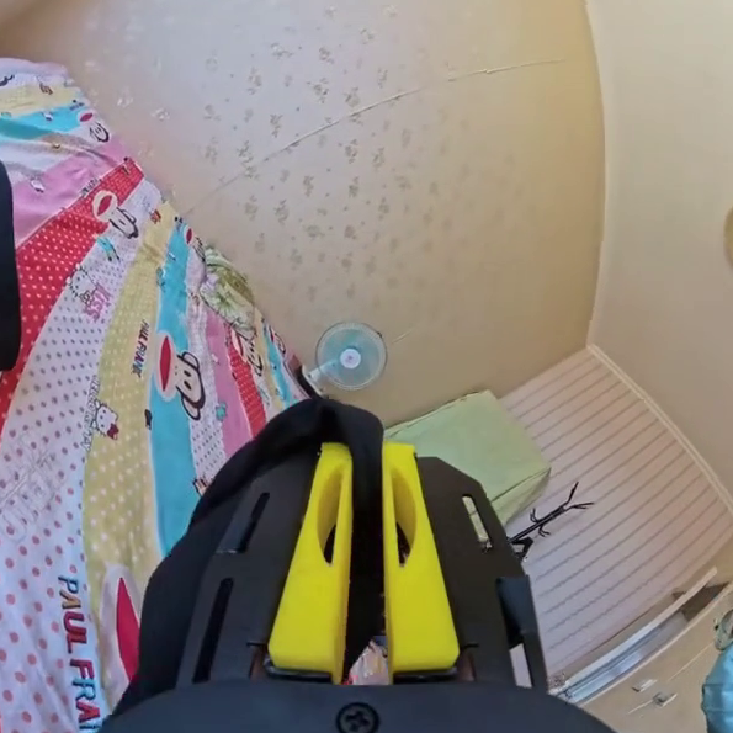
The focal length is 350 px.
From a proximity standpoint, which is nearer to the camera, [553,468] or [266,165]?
[266,165]

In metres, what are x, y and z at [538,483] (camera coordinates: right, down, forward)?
(1.509, 0.953, 2.674)

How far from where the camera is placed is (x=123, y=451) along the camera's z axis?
45.9cm

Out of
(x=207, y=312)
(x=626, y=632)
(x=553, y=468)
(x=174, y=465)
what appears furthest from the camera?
(x=553, y=468)

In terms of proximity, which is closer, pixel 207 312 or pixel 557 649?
pixel 207 312

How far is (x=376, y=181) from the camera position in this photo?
1836 mm

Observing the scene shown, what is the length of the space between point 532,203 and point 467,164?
2.120ft

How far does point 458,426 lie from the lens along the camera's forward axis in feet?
10.118

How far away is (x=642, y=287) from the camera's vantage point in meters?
2.477

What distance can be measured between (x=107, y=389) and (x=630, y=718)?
216.0 cm

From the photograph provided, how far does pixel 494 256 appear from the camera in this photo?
243.4 centimetres

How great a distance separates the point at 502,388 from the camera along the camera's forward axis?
11.422 ft

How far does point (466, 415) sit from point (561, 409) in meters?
1.077

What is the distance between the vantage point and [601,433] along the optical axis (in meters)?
2.947

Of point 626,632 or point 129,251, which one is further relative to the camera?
point 626,632

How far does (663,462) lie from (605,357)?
1304 mm

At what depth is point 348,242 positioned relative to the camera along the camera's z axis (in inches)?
79.00

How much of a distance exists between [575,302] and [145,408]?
3564 mm

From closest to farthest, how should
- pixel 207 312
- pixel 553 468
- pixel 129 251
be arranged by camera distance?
pixel 129 251 < pixel 207 312 < pixel 553 468

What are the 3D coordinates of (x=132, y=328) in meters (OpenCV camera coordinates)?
(-0.517, -0.111, 0.687)

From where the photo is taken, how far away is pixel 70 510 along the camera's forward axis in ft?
0.984

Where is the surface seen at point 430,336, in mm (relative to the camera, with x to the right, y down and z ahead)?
(495, -239, 2719)

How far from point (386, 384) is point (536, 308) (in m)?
1.520
